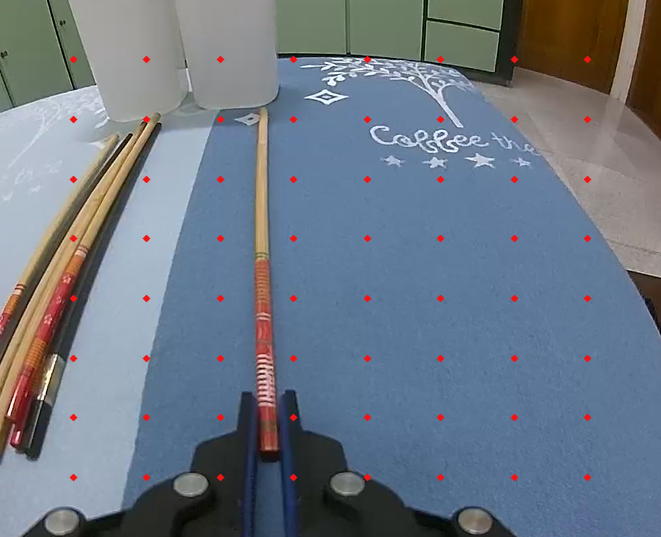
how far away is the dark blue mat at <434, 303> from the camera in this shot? Looking through the camera, the dark blue mat at <434, 303> is about 158 mm away.
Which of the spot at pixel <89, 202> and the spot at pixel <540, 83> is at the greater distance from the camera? Between the spot at pixel <89, 202> and the spot at pixel <540, 83>, the one lying at greater depth is the spot at pixel <540, 83>.
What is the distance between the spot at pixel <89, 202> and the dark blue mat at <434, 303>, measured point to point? The spot at pixel <89, 202> and the dark blue mat at <434, 303> sit about 183 mm from each other.
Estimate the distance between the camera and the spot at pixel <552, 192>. From where the picture was taken, the spot at pixel <552, 192> is about 220 mm away.
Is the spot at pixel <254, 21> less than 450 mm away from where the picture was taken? Yes
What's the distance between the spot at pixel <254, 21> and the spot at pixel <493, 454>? Between the spot at pixel <254, 21> and the spot at pixel <493, 454>, the distance is 279 mm.
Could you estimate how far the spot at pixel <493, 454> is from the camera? The spot at pixel <493, 454> lies at roughly 114 mm from the camera.
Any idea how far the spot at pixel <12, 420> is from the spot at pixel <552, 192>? Taking depth into account, the spot at pixel <12, 420> and the spot at pixel <552, 192> are 287 mm apart.
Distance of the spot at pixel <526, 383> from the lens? In this image, the depth of the spot at pixel <526, 383> is roughly 133 mm.
